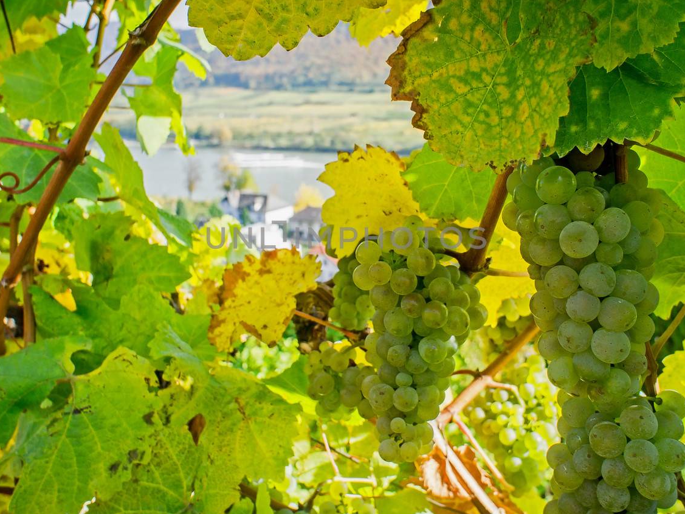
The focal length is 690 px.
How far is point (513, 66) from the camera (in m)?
0.279
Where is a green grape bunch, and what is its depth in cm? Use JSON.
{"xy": [409, 336], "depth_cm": 37.1}
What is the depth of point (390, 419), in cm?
36.7
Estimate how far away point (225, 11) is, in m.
0.277
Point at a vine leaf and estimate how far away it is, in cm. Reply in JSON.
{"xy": [492, 69], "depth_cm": 28.1}
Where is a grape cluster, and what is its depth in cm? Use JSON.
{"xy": [599, 354], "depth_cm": 27.4}
